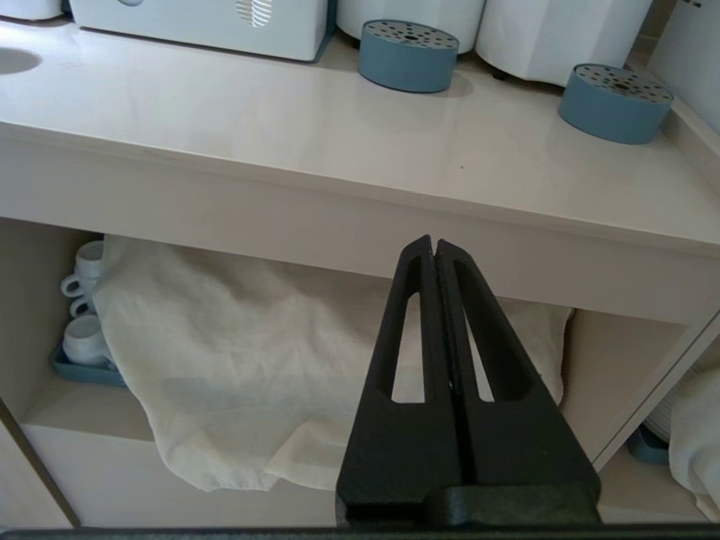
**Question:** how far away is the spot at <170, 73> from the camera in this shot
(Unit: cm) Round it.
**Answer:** It's about 52 cm away.

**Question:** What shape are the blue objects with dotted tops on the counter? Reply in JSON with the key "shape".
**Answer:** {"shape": "short cylinder"}

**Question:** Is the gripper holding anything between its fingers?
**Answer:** No, its fingers are closed with nothing between them.

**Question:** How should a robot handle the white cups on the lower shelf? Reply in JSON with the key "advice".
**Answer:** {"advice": "Move the cloth aside without snagging the cups, then lift them one at a time with a gentle grip, starting from the top, since some are stacked and they may be breakable."}

